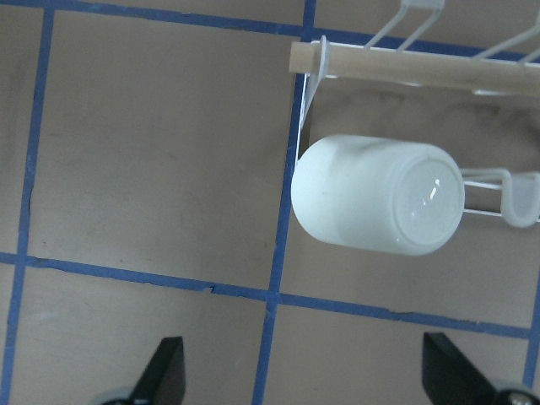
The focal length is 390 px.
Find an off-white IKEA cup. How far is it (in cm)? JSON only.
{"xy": [368, 193], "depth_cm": 19.9}
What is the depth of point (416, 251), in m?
0.197
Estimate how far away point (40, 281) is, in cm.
36.5
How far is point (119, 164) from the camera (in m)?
0.358
